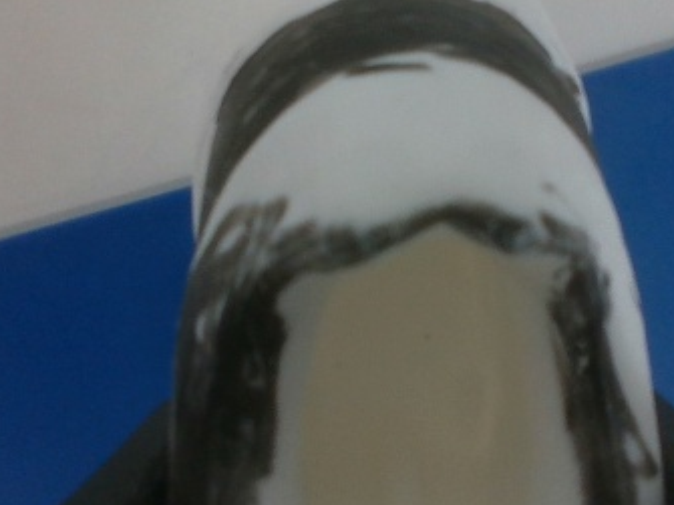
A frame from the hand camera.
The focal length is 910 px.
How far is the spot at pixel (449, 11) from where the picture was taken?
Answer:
18 cm
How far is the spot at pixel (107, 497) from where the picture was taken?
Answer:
9 cm
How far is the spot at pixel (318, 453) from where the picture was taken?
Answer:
9 cm
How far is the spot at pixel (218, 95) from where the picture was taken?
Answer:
18 cm
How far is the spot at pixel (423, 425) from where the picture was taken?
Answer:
9 cm
